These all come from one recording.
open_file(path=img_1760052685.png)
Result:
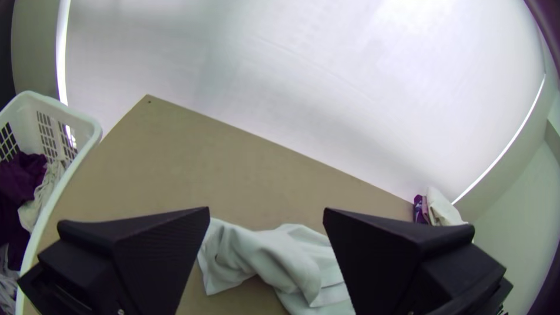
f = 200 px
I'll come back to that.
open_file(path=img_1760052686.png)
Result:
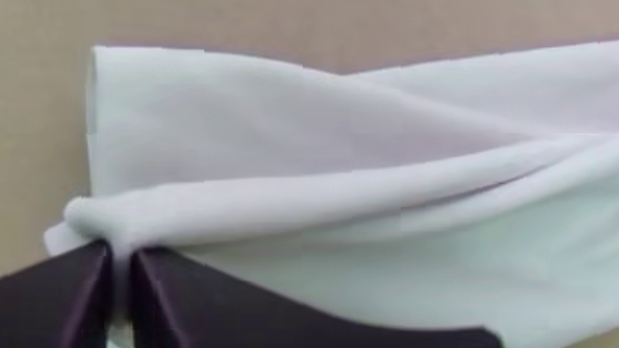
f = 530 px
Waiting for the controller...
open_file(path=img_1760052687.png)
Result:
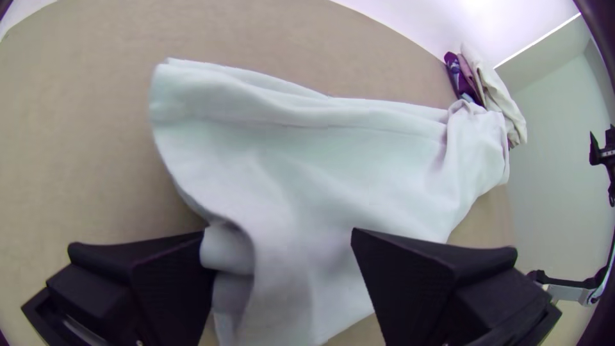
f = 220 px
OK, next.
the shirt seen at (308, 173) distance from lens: 120 mm.
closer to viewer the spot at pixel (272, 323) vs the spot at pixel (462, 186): The spot at pixel (272, 323).
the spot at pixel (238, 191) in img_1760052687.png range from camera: 98 mm.
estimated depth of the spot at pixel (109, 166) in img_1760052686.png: 171 mm.
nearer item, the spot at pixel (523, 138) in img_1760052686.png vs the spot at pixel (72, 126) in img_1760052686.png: The spot at pixel (72, 126) in img_1760052686.png.
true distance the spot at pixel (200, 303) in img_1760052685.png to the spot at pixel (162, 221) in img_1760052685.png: 210 mm.
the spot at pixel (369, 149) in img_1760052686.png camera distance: 212 mm.
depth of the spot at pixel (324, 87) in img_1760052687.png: 181 mm.
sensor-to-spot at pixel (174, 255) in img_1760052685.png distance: 66 mm.
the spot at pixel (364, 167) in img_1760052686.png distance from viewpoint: 213 mm.
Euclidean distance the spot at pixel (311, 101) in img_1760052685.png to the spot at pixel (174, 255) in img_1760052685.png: 447 mm.
